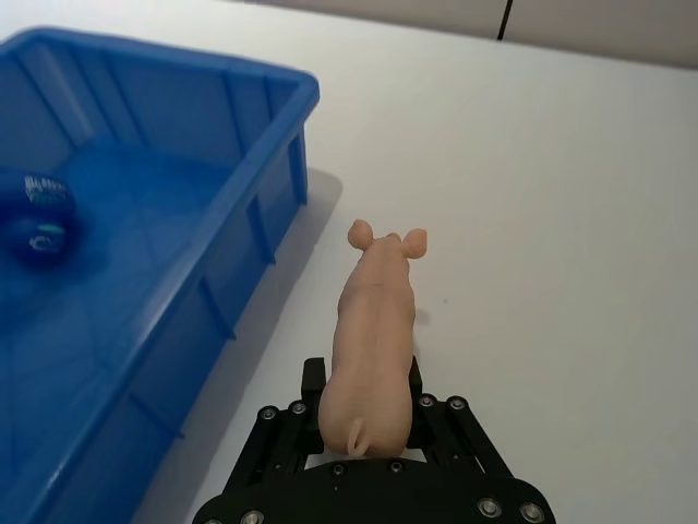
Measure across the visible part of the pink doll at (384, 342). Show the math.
True size ≈ 2.8 cm
Edges: (334, 334), (413, 347)
Apparent size = √((413 - 334)² + (347 - 334)²) = 80 px
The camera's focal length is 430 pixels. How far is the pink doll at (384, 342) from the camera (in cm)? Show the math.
Distance from the camera = focal length × true size / apparent size = 430 × 2.8 / 80 = 15.1 cm
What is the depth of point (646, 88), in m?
0.340
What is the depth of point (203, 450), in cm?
17.7
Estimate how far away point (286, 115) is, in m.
0.196
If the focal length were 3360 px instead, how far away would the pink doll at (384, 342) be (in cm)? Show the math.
Distance from the camera = focal length × true size / apparent size = 3360 × 2.8 / 80 = 117.6 cm
